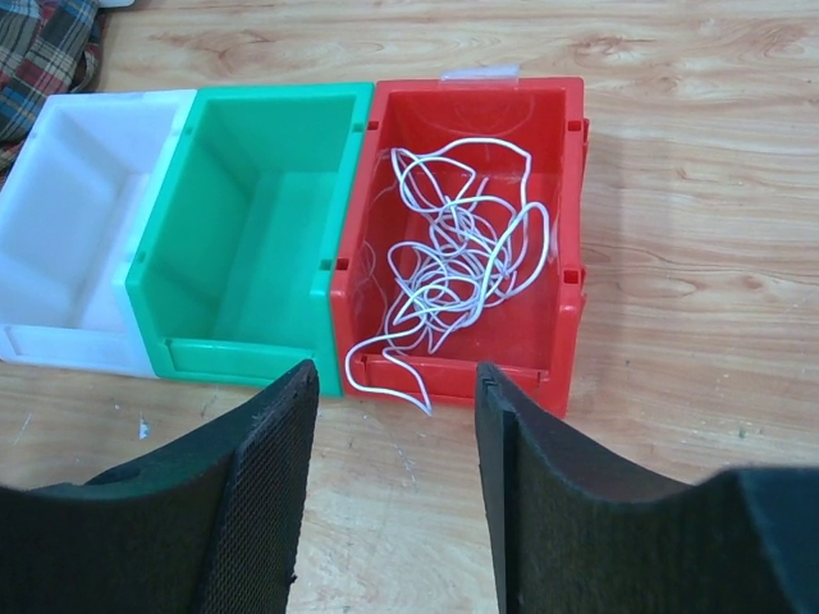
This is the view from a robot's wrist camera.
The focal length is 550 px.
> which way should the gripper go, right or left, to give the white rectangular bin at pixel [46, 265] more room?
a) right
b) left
a) right
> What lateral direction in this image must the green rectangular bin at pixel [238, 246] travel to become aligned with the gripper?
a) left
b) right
b) right
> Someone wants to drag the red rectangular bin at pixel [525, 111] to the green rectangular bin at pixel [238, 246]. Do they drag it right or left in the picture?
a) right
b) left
b) left
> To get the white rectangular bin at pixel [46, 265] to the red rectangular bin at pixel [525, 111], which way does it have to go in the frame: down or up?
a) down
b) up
b) up
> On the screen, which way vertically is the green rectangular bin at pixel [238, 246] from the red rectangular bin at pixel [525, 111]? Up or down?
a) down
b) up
a) down
